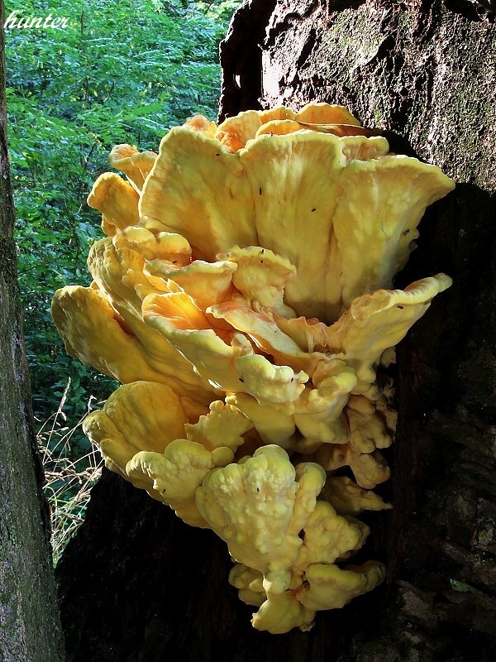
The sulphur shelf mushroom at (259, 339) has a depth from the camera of 81.3 cm.
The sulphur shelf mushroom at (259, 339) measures 33.5 cm across.
